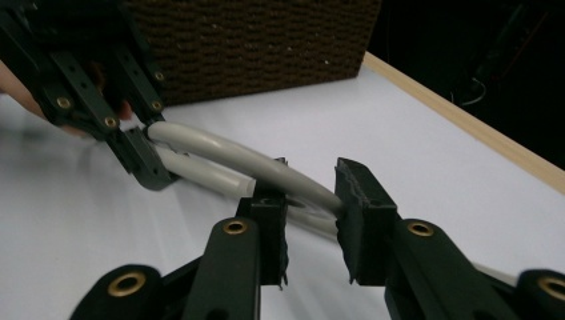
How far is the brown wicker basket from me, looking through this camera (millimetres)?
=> Its depth is about 320 millimetres.
